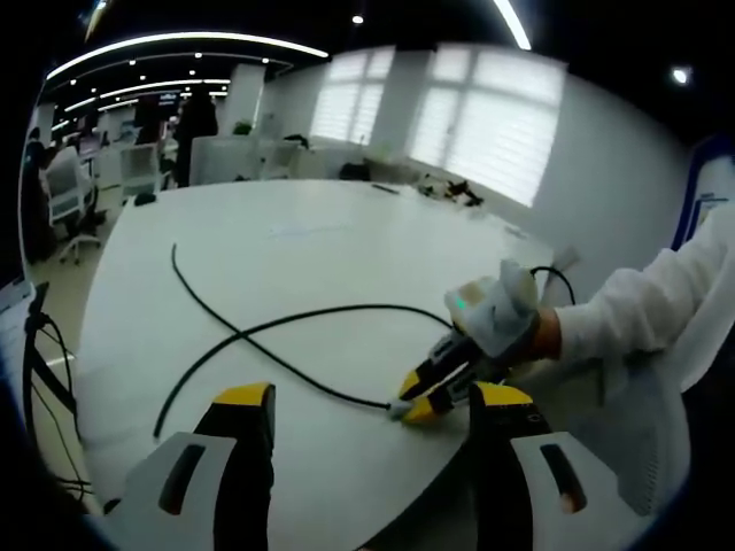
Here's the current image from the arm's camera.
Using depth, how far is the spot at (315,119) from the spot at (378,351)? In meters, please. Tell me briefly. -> About 4.45m, straight-line.
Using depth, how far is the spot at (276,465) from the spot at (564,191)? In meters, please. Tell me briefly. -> About 2.64m, straight-line.
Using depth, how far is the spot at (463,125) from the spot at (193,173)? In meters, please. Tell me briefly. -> About 2.54m, straight-line.
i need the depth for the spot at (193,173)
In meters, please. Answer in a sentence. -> Its depth is about 0.99m.
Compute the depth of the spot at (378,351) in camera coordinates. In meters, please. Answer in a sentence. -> Its depth is about 0.34m.
